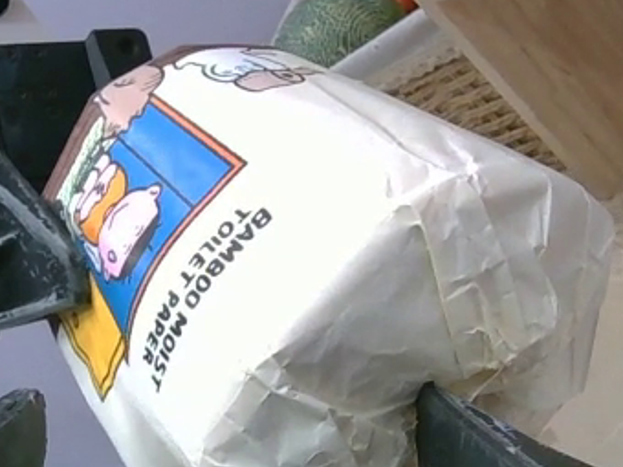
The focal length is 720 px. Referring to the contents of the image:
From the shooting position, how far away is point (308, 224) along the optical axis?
133 millimetres

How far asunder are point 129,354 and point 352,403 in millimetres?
52

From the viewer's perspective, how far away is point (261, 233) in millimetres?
138

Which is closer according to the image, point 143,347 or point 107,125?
point 143,347

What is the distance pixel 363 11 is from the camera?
59.7 cm

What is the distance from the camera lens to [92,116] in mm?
190

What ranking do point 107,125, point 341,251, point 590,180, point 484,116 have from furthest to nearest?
point 484,116 → point 590,180 → point 107,125 → point 341,251

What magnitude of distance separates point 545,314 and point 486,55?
14.22 inches

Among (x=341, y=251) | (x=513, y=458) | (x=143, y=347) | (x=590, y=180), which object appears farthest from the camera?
(x=590, y=180)

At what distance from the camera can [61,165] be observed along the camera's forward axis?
0.20 metres

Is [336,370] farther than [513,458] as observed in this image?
Yes

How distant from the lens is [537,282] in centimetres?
14.0

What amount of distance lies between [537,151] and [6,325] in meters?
0.47

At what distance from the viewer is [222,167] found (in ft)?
0.50

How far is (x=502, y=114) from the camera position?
0.57m

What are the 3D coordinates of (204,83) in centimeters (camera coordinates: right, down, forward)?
(-2.6, -3.5, 17.3)

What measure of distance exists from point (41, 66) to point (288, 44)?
0.37m

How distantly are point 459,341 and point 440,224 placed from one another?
0.02m

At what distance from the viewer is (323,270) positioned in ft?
0.41

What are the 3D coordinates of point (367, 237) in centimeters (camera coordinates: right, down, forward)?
(0.9, 0.1, 12.4)

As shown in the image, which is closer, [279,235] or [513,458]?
[513,458]

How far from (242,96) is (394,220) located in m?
0.06

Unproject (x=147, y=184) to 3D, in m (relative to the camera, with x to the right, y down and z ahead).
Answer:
(-0.038, -0.011, 0.165)
